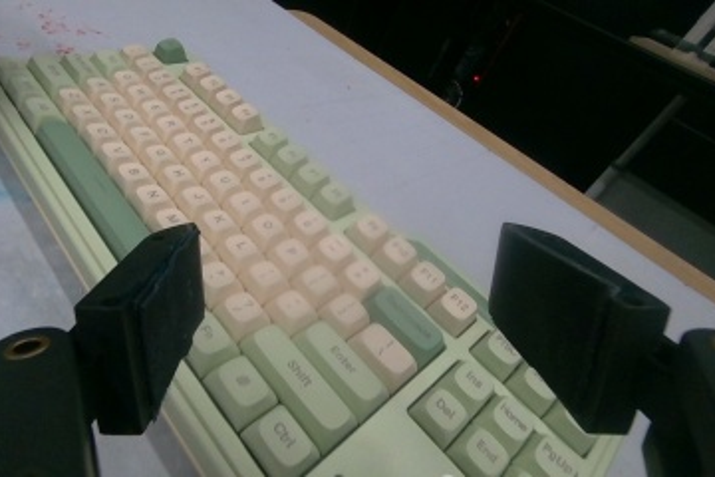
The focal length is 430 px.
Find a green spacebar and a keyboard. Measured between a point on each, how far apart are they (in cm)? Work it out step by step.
Green spacebar: at (122, 229), depth ≈ 18.6 cm
Keyboard: at (352, 374), depth ≈ 16.4 cm
Gap in the image plane ≈ 11.2 cm
Depth gap = 18.6 - 16.4 = 2.2 cm
Total distance = √(gap in the image plane² + depth gap²) = √(11.2² + 2.2²) = 11.4 cm
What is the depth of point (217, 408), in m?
0.152
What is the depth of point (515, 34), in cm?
170.3
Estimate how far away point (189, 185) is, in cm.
22.0
